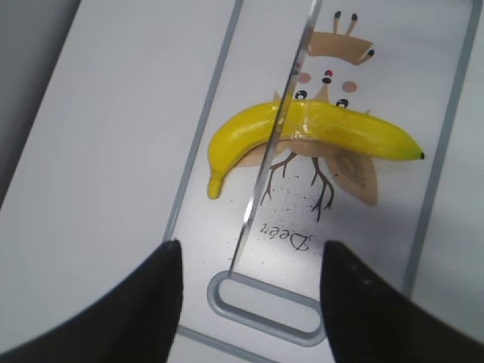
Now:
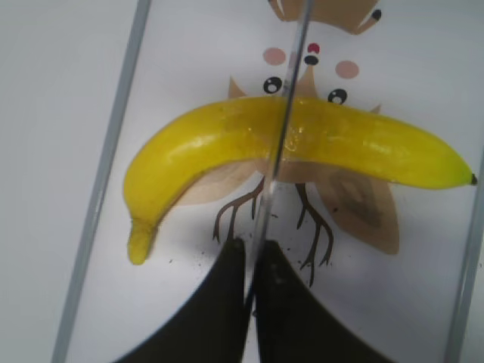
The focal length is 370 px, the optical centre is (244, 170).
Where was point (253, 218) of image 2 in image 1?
[283, 177]
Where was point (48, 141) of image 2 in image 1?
[164, 125]
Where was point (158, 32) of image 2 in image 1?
[233, 62]
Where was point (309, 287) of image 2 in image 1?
[316, 222]
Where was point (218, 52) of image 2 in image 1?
[268, 75]
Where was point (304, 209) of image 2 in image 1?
[316, 174]
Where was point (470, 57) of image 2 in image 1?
[433, 80]
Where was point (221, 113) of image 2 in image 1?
[267, 109]
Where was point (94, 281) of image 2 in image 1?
[185, 209]
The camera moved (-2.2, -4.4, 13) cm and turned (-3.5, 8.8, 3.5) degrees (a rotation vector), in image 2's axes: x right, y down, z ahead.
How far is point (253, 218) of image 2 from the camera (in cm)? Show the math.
Match in image 1: (283, 177)
Lens distortion: small
With the camera's turn undone = (283, 177) rotated by (3.5, -8.8, -3.5) degrees = (226, 154)
Shift in y = 154 − 218 = -64 px
Pixels from centre = 154 − 170 = -16 px
Depth = (focal length × move down − pixels from centre × move ahead) ÷ shift = (370 × (-4.4) − (-16) × 13) ÷ (-64) = (-1628 − (-208)) ÷ (-64) = -1420 ÷ (-64) = 22.2 cm
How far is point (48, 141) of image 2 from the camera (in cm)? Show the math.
Match in image 1: (164, 125)
Lens distortion: small
With the camera's turn undone = (164, 125) rotated by (3.5, -8.8, -3.5) degrees = (97, 106)
Shift in x = 97 − 48 = 49 px
Pixels from centre = 97 − 244 = -147 px
Depth = (focal length × move right − pixels from centre × move ahead) ÷ shift = (370 × (-2.2) − (-147) × 13) ÷ 49 = (-814 − (-1911)) ÷ 49 = 1097 ÷ 49 = 22.4 cm
